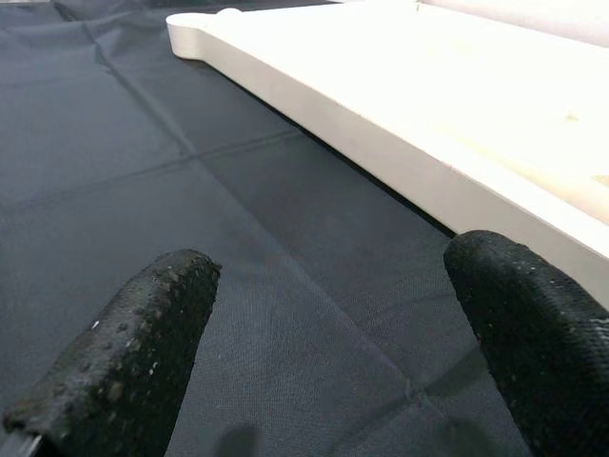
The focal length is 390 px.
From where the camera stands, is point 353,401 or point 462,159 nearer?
point 353,401

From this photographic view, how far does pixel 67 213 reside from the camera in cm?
21.5

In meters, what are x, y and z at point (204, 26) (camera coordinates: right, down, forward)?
(-0.103, -0.195, 0.378)

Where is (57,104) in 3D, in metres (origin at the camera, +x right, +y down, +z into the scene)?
(-0.204, -0.097, 0.310)

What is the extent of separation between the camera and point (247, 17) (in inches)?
14.54

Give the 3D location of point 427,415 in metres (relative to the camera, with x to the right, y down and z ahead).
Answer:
(0.044, 0.071, 0.143)

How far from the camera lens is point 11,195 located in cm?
22.3

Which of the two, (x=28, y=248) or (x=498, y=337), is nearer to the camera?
(x=498, y=337)

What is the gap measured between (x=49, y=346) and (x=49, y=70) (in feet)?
1.019

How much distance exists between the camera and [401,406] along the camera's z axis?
0.478 feet

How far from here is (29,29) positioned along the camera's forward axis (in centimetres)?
41.4

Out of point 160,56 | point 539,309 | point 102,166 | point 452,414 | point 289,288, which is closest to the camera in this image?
point 539,309

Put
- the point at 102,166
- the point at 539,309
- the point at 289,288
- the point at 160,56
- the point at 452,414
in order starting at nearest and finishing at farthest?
the point at 539,309
the point at 452,414
the point at 289,288
the point at 102,166
the point at 160,56

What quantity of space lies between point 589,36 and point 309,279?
18.72 inches

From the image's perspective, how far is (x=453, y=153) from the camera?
0.635 feet

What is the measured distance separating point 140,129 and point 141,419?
0.877ft

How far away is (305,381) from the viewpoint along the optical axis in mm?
152

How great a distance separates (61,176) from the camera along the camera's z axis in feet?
0.789

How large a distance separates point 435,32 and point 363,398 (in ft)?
1.466

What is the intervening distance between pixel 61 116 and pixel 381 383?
30.1cm

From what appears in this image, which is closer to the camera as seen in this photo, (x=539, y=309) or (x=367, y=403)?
(x=539, y=309)

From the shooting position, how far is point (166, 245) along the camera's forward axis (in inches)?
8.00

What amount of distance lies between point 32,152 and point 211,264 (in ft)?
0.750
